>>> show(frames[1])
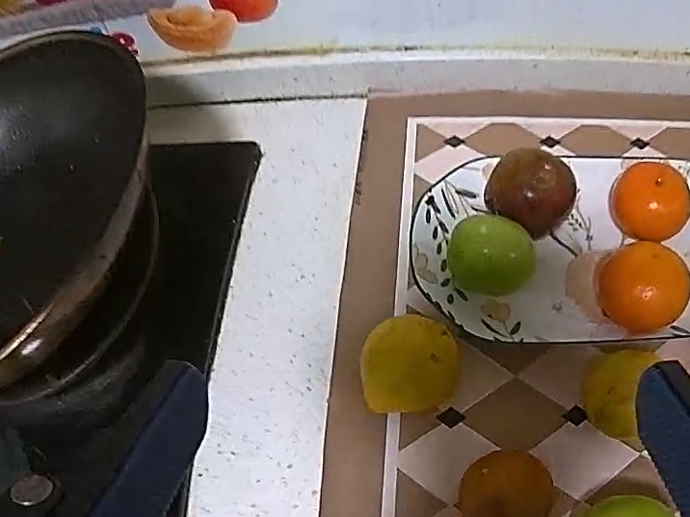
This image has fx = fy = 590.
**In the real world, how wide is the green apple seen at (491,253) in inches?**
about 2.3 inches

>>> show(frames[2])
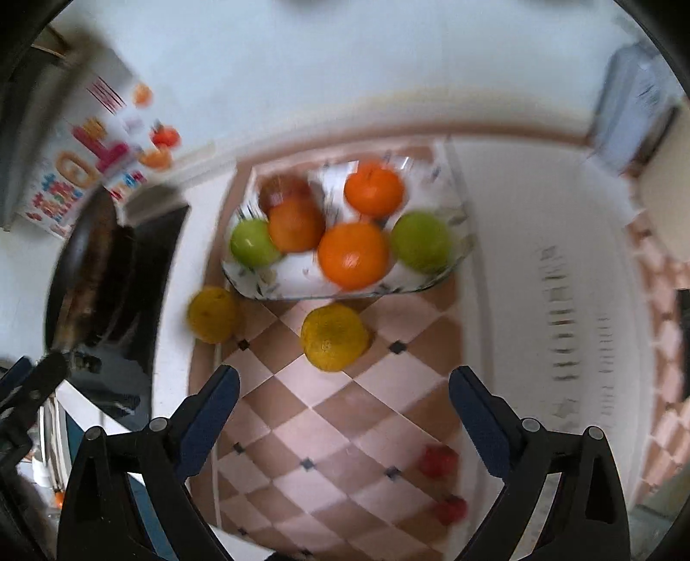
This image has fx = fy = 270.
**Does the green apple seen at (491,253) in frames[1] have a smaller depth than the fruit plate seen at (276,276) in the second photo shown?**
no

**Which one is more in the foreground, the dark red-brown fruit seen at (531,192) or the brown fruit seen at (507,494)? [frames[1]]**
the brown fruit

